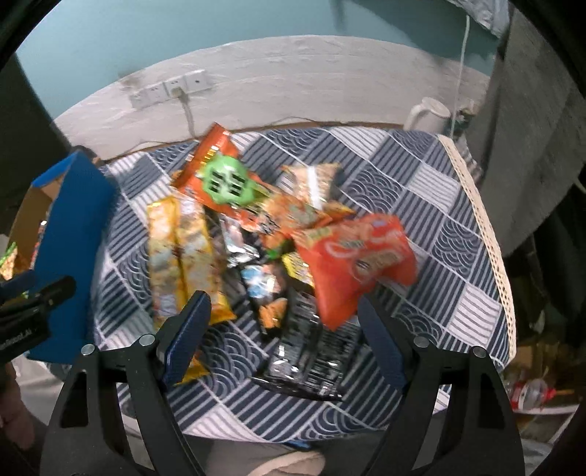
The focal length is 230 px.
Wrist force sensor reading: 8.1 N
**Question:** Need depth of the black packet at pixel [307, 351] from the camera. Report lengths in cm. Number only.
**Answer:** 18.3

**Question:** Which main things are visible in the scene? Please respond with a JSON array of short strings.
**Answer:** ["snack packets", "patterned cloth", "blue box", "wall sockets", "cable", "black gripper fingers"]

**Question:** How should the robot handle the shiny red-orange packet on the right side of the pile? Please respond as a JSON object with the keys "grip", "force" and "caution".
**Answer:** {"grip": "pinch the packet by an edge or a raised fold", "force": "gentle", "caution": "avoid crushing the contents or dragging the neighbouring packets"}

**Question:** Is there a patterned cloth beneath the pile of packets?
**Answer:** Yes, there is.

**Question:** Is the distance from the camera to the point at pixel [428, 113] greater than the distance to point [360, 274]? (Y/N)
**Answer:** Y

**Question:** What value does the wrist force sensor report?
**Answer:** 8.1 N

